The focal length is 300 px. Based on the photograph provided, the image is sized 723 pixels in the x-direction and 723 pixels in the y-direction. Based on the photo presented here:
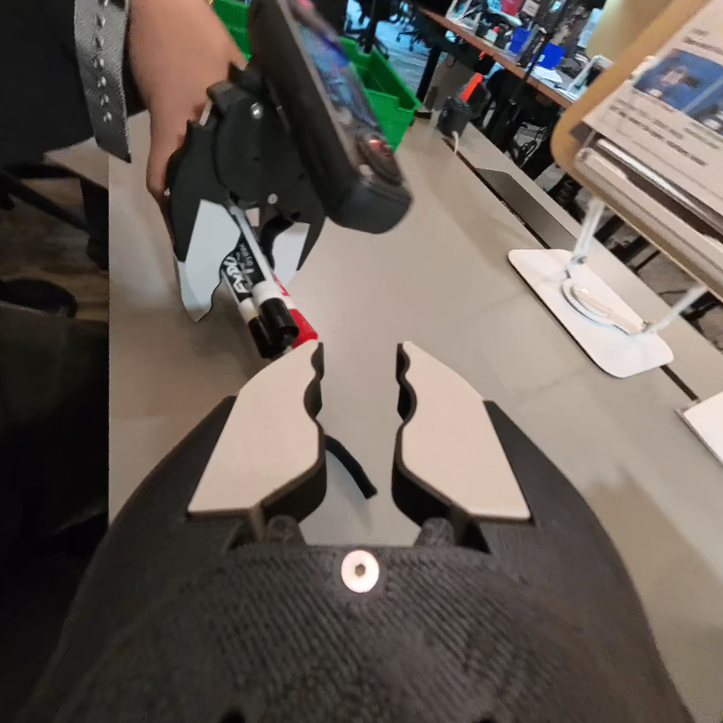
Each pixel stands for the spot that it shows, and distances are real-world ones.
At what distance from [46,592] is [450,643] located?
30.9 cm

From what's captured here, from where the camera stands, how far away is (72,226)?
1.102 m

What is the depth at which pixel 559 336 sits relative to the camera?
1.228 ft

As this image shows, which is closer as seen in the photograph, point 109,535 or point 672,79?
point 109,535

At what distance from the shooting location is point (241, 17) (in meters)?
0.417

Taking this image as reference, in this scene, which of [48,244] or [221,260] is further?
[48,244]

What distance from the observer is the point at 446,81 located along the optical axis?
8.200ft

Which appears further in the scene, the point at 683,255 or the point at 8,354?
the point at 683,255

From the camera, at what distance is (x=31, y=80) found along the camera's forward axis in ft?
0.541

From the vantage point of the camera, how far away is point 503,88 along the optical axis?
1807 millimetres

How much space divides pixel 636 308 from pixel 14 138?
0.700 m

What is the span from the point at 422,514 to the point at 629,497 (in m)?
0.306

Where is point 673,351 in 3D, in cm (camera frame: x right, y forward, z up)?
(44.1, 42.8, 1.4)

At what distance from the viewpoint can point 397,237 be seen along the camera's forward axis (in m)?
0.396

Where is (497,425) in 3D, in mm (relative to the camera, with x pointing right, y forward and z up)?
(38, 86, -18)

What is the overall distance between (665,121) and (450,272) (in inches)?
9.03

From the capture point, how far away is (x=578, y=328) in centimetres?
38.9
